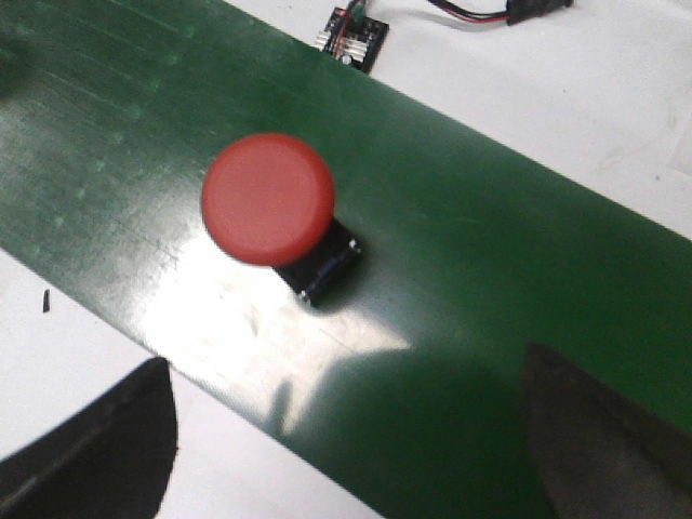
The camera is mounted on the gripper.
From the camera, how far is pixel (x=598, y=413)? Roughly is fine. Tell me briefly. 8cm from the camera.
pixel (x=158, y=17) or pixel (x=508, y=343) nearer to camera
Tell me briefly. Pixel (x=508, y=343) sits closer.
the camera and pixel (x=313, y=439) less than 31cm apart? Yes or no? yes
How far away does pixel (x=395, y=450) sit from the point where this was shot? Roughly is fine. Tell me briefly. Somewhere near 20cm.
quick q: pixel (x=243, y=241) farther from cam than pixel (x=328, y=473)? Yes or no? no
